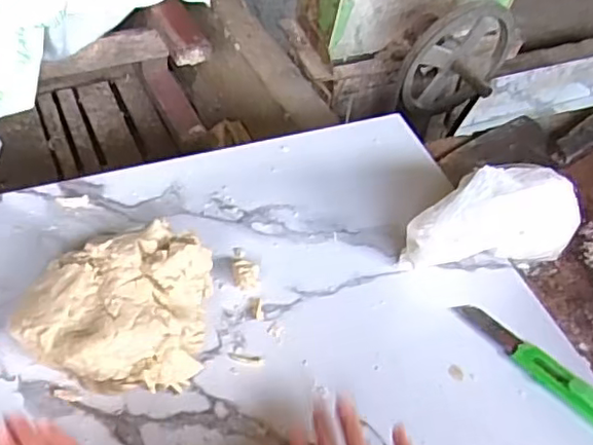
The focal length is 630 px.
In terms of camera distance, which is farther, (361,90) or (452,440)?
(361,90)

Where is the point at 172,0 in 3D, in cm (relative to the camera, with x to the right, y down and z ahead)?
(-20.2, -35.9, 100.2)

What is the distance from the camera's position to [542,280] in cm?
58.1

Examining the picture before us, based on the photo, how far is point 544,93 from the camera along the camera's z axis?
2031 mm

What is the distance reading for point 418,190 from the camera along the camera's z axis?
0.605 meters

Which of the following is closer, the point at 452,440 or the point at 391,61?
the point at 452,440

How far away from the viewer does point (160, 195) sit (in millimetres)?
563

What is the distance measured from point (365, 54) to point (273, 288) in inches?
24.48

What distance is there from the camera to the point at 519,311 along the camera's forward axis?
0.543 metres

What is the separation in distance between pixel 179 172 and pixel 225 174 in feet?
0.142

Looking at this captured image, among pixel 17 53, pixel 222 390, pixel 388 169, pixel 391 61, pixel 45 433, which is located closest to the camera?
pixel 45 433

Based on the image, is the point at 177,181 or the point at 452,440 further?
the point at 177,181

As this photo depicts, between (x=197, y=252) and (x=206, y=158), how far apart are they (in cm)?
18.7

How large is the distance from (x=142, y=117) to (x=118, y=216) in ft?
2.206

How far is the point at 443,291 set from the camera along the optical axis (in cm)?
54.3

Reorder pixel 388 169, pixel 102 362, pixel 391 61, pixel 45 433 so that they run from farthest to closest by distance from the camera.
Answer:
pixel 391 61 → pixel 388 169 → pixel 102 362 → pixel 45 433

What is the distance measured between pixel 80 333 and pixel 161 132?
777mm

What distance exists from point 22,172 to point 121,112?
22.2cm

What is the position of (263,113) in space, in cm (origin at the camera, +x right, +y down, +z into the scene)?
(-5.6, -18.0, 103.9)

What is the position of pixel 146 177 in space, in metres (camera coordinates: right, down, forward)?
(-0.140, -0.042, 0.575)

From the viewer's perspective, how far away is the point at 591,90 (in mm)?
2169

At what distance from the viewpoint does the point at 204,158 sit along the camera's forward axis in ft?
1.975

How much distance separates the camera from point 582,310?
1.848ft
